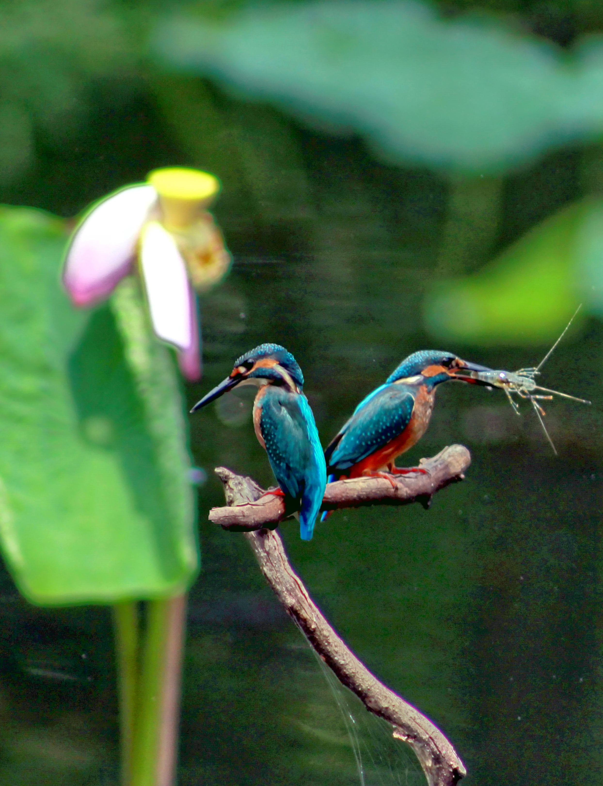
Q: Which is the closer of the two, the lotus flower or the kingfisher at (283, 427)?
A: The lotus flower
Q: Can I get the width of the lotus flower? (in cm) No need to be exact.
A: 11 cm
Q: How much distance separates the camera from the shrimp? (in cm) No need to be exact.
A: 90 cm
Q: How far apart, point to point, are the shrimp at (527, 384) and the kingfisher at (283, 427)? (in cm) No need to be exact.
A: 21 cm
